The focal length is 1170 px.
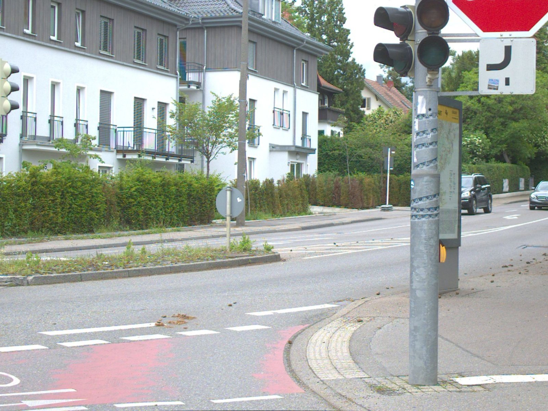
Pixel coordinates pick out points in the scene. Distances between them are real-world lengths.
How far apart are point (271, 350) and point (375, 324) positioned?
7.44ft

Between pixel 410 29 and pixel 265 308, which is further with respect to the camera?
pixel 265 308

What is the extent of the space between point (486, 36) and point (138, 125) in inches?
1637

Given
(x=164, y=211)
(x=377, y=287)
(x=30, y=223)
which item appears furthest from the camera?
(x=164, y=211)

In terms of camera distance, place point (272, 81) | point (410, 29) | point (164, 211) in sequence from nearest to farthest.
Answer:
point (410, 29), point (164, 211), point (272, 81)

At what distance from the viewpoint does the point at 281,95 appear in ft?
207

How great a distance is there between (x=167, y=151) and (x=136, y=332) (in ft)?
125

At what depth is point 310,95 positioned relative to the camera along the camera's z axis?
67174 mm

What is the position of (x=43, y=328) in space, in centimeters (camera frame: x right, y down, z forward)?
(-240, 128, 1221)

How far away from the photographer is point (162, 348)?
1115cm

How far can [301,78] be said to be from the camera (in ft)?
216

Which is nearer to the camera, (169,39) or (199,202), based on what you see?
(199,202)

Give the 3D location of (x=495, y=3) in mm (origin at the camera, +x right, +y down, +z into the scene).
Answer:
(1665, -1512, 8871)

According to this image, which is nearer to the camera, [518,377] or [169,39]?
[518,377]

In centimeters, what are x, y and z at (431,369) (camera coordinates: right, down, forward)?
(118, 122, 881)

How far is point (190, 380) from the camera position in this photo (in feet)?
30.8

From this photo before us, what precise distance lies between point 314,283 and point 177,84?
35.8 meters

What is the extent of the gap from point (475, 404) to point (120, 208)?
2761 cm

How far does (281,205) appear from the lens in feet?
155

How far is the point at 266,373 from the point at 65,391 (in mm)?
1843

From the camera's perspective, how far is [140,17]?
1958 inches

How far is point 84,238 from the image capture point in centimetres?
3293

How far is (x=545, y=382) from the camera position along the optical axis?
30.1 ft
